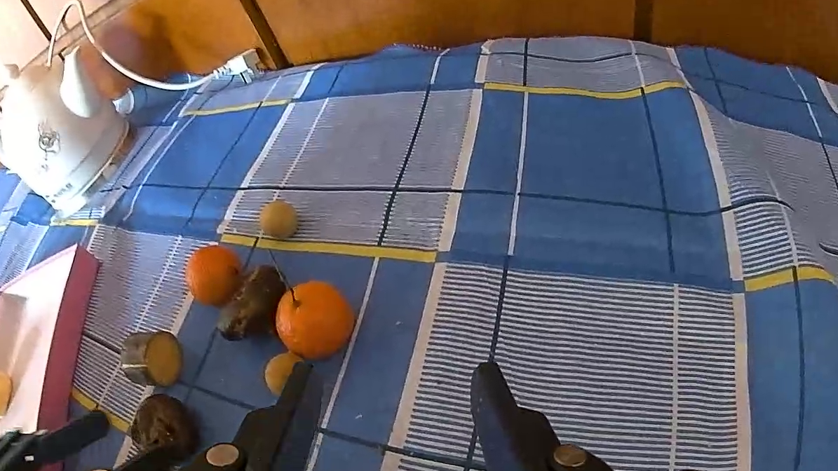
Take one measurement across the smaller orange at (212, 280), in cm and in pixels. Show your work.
Real size ≈ 3.8 cm
Edges: (212, 244), (212, 305)
Apparent size = 305 − 244 = 61 px
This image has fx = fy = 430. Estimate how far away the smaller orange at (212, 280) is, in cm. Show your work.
Depth = focal length × real size ÷ apparent size = 430 × 3.8 ÷ 61 = 26.8 cm
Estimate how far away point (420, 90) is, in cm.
33.2
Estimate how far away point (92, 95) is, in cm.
36.9
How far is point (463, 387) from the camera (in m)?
0.20
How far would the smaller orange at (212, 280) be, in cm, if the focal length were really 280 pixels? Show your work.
Depth = focal length × real size ÷ apparent size = 280 × 3.8 ÷ 61 = 17.4 cm
